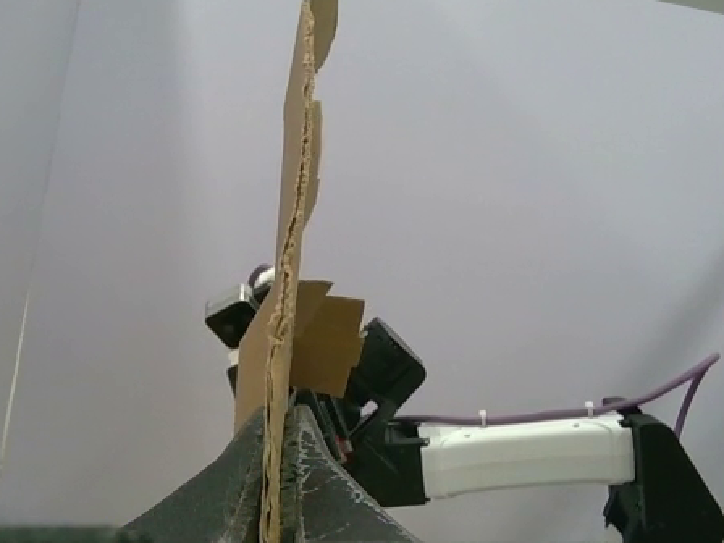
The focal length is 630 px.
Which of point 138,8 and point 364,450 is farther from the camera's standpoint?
point 138,8

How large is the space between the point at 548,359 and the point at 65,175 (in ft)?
2.379

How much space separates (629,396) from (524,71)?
1.478ft

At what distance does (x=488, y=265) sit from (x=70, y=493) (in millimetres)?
702

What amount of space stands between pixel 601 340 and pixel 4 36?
0.839 meters

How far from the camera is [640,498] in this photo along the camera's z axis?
1.767 feet

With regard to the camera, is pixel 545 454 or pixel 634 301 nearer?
pixel 545 454

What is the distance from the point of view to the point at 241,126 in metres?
0.868

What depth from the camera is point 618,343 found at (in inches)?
33.68

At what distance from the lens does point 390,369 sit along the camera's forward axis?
21.35 inches

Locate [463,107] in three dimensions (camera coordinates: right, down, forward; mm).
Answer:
(131, -214, 850)

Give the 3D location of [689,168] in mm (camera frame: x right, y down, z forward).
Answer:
(417, -130, 840)

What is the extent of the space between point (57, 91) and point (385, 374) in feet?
2.119

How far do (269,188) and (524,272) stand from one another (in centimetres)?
36.3

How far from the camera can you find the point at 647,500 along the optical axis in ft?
1.761

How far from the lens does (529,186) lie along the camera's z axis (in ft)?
2.791

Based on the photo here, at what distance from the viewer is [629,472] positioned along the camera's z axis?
54.9 cm

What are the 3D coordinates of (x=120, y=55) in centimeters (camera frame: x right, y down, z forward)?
(-33.7, -30.0, 87.1)

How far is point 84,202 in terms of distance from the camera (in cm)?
88.4

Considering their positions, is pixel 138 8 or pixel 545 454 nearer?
pixel 545 454

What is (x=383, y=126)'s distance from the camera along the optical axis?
0.856 meters
